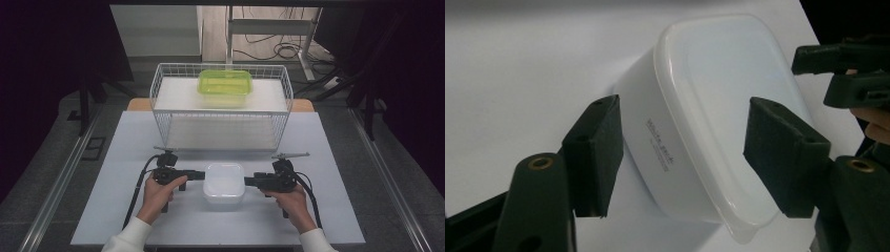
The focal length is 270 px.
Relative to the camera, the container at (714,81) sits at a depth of 13.5 centimeters.
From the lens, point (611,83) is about 17.7 centimeters away.
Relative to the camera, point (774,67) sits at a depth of 18.3 centimeters.
